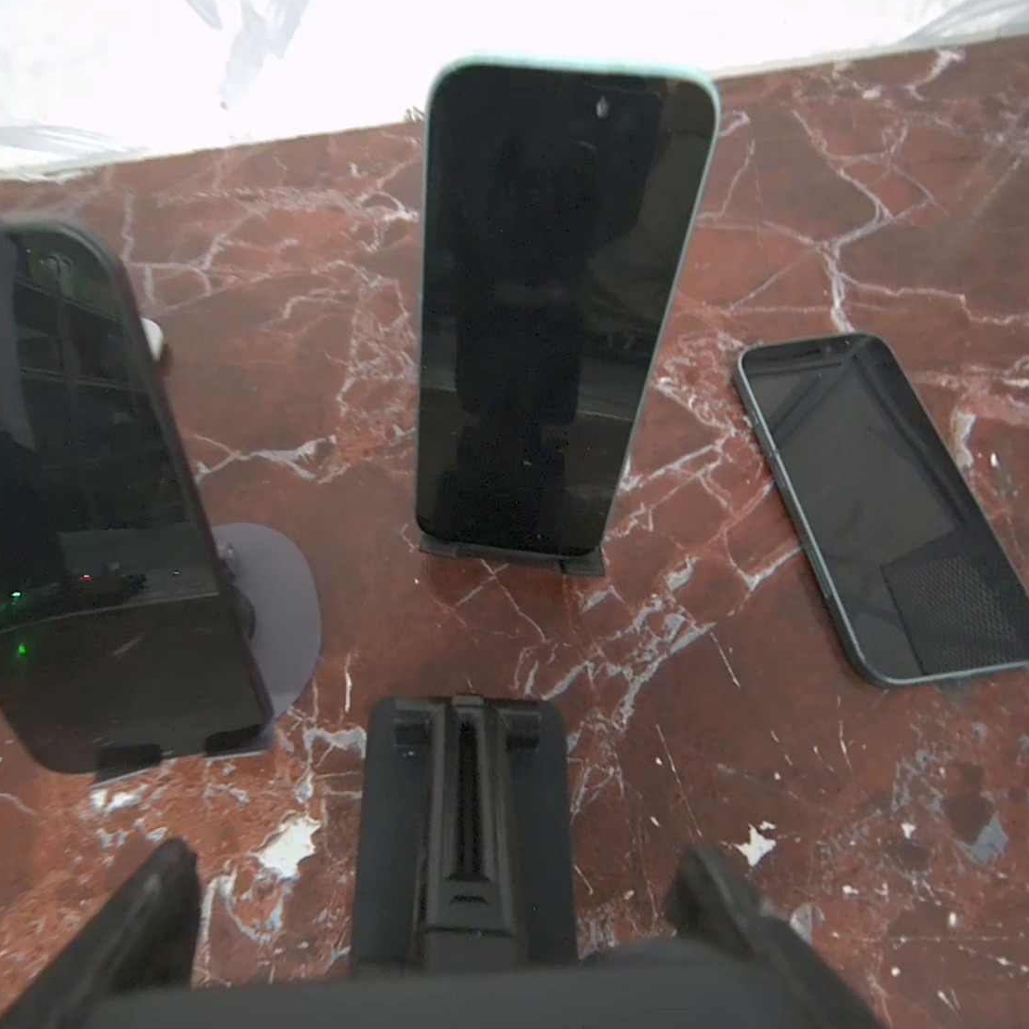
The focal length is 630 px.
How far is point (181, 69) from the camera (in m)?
0.387
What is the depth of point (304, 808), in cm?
22.0
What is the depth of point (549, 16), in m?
0.398
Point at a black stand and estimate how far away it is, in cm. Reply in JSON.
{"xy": [465, 859], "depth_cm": 15.8}
